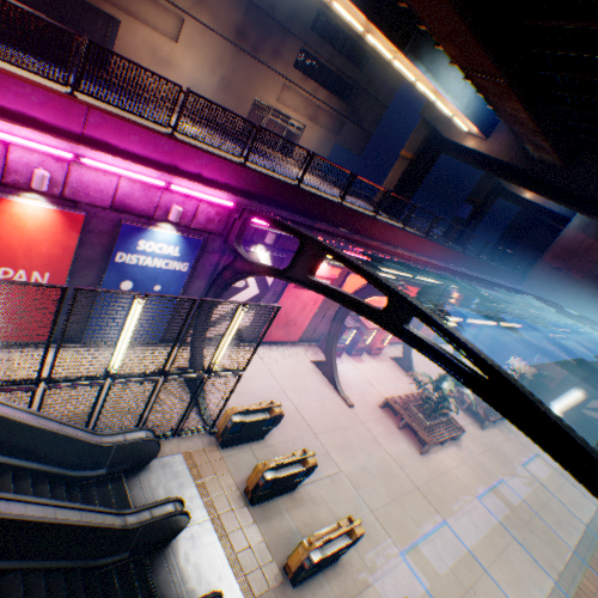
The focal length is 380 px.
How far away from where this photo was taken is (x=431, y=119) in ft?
95.5

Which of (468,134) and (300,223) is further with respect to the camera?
(468,134)

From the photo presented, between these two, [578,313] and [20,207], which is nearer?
[20,207]

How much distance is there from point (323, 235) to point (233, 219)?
3.62 meters

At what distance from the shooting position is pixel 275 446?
12699mm

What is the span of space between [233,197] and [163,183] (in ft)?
7.72

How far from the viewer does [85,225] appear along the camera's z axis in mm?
9900

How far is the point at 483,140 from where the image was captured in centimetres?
2673

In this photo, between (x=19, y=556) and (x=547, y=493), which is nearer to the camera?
(x=19, y=556)

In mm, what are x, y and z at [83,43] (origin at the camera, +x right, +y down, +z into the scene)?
(-4721, -5573, 7996)

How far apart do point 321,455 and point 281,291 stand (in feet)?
21.4

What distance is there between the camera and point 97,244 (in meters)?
10.4

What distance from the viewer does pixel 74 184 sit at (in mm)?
9140

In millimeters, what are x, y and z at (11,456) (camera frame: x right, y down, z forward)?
(-5464, 2973, 7032)

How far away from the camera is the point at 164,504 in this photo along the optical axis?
8.01 meters

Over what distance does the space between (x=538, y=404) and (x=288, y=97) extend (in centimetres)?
3442

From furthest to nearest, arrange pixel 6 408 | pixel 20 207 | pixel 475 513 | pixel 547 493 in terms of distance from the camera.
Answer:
1. pixel 547 493
2. pixel 475 513
3. pixel 20 207
4. pixel 6 408

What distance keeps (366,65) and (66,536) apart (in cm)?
4206

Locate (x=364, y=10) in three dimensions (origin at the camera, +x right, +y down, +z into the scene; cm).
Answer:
(265, -1197, 1577)

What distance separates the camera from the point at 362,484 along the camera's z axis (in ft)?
43.6

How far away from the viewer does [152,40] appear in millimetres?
25282

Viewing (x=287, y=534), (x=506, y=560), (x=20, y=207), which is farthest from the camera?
(x=506, y=560)

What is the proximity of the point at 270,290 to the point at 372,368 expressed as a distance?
8577mm
